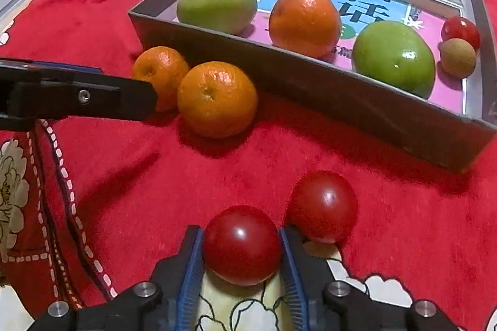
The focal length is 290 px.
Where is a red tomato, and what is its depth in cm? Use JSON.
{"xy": [242, 242], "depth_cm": 10.2}
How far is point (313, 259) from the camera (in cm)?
9.2
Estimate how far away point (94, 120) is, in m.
0.171
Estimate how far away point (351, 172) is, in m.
0.131
